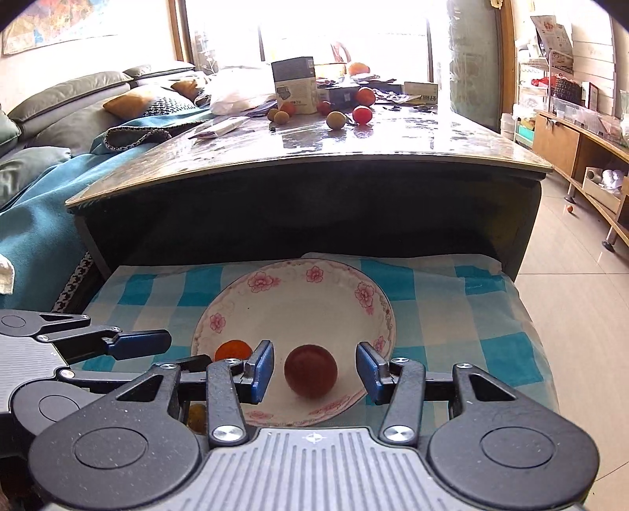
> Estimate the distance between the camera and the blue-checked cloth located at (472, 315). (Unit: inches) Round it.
10
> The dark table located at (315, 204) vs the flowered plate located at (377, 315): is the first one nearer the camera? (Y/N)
N
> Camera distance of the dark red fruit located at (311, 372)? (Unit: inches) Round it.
8
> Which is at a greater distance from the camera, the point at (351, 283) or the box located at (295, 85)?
box located at (295, 85)
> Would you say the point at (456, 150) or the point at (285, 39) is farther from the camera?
point at (285, 39)
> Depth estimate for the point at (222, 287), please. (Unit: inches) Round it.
13
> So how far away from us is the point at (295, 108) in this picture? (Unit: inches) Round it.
21
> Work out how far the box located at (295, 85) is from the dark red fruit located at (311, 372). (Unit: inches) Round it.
21
